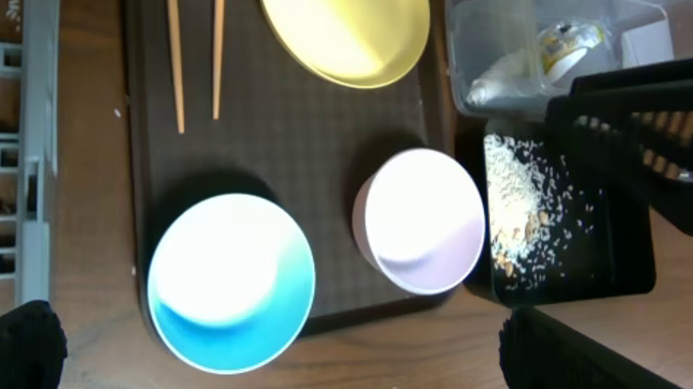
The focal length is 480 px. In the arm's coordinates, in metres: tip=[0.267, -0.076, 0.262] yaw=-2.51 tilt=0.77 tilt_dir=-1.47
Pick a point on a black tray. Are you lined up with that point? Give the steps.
Black tray: pixel (304, 136)
Where the gripper would land, going straight down: (109, 270)
Offset right in the image ≈ 0.153 m
Offset up in the image ≈ 0.114 m
Image right, in the arm's axes = (cos(yaw), sin(yaw)) = (cos(-2.51), sin(-2.51)) = (-0.807, -0.590)
Image up, in the arm's axes = (-sin(yaw), cos(yaw)) = (0.590, -0.807)
Move = offset right · image right + offset up · image up = 0.153 · (-0.807, -0.590) + 0.114 · (0.590, -0.807) = (-0.056, -0.182) m
New position = tip + move = (0.267, -0.076) + (-0.056, -0.182) = (0.211, -0.258) m
Distance to move = √((-0.056)² + (-0.182)²) = 0.190 m
Lined up (within 0.02 m)? 0.190 ≥ 0.02, so no
